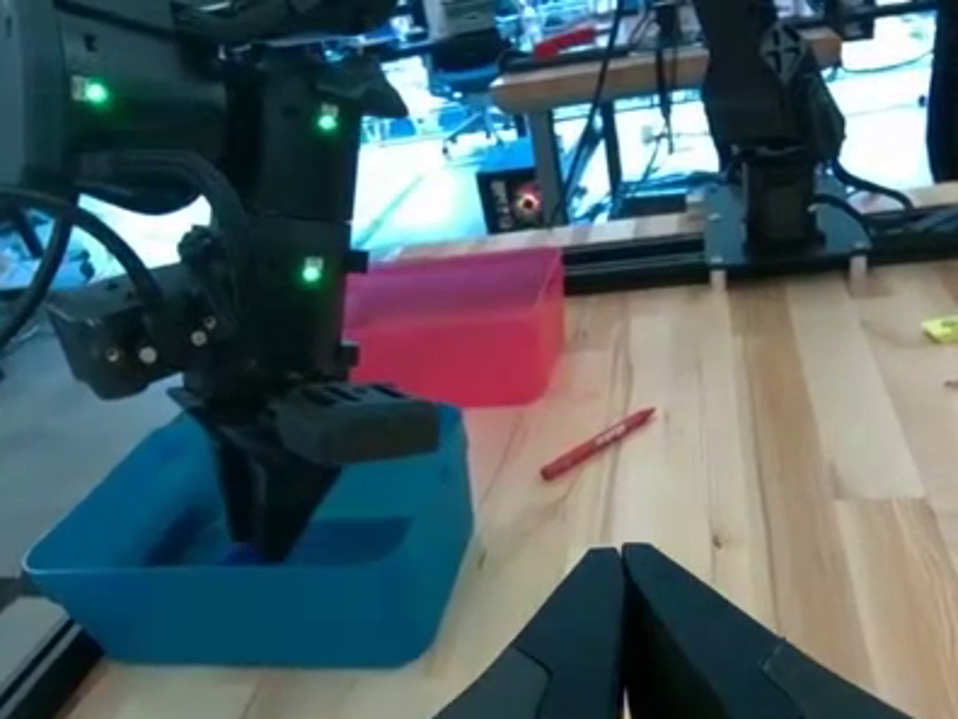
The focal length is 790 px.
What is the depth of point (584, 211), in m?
2.616
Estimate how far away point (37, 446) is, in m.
2.368
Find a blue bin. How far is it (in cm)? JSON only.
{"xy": [245, 582], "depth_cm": 32.0}
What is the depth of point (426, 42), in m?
3.427
